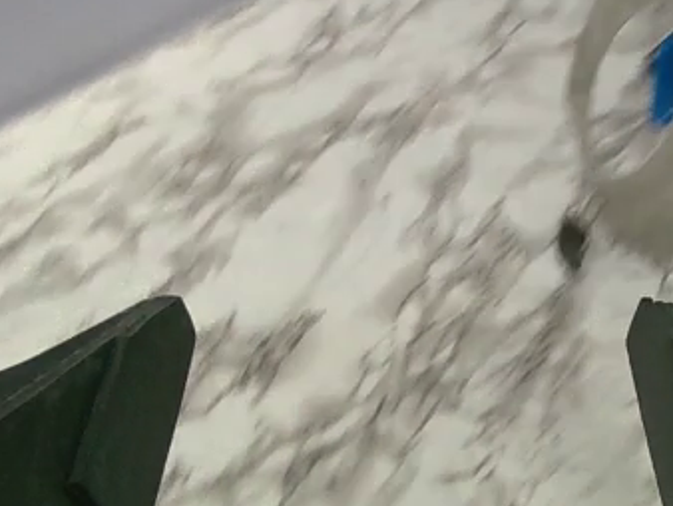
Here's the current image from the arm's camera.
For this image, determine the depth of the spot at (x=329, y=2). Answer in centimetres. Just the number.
73.7
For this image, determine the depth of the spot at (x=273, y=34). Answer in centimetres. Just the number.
71.4
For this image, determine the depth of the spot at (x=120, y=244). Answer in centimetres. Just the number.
56.8
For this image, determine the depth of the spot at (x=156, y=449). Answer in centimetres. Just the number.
14.3
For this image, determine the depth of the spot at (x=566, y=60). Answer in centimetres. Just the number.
64.3
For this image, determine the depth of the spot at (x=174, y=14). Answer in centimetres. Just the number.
73.3
